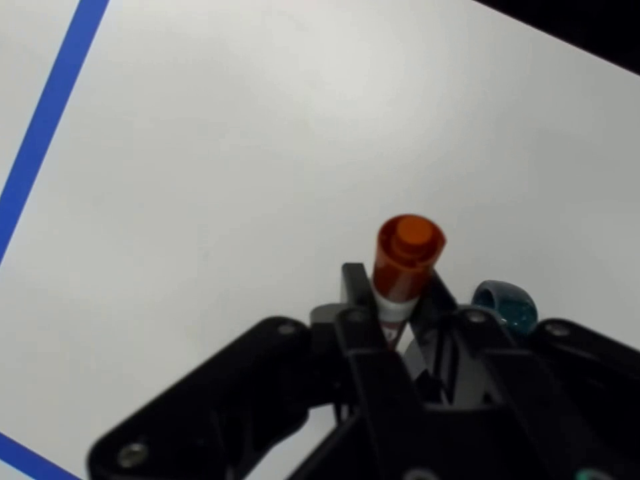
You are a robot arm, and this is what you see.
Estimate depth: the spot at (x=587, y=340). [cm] Maybe 11.9 centimetres.
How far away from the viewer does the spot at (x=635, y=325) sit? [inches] It's 14.6 inches away.
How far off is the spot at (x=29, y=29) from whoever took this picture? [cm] About 39.2 centimetres from the camera.
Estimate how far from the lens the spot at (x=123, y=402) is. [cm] Estimated at 41.2 centimetres.
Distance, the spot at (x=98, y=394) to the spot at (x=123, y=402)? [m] approx 0.023 metres
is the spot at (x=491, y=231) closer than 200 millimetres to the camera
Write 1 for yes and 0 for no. 0
